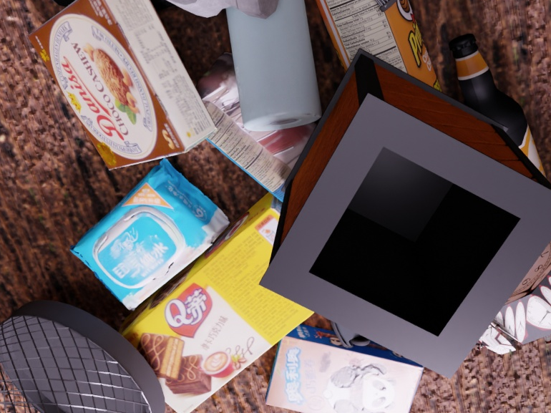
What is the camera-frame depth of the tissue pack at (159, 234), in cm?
64.2
